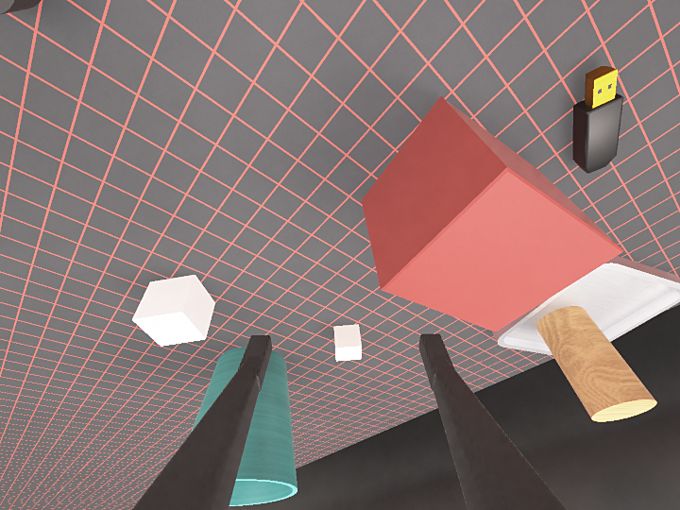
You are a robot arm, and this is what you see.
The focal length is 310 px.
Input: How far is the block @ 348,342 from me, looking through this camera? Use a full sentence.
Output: The camera sees the block @ 348,342 at a depth of 0.228 metres.
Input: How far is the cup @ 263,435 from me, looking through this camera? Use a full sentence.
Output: The camera sees the cup @ 263,435 at a depth of 0.202 metres.
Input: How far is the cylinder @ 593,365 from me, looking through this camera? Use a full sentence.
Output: The camera sees the cylinder @ 593,365 at a depth of 0.207 metres.
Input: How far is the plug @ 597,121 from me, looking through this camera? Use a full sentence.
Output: The camera sees the plug @ 597,121 at a depth of 0.131 metres.
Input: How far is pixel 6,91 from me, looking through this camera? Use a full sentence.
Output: The camera sees pixel 6,91 at a depth of 0.116 metres.
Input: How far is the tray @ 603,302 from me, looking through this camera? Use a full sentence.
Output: The camera sees the tray @ 603,302 at a depth of 0.238 metres.
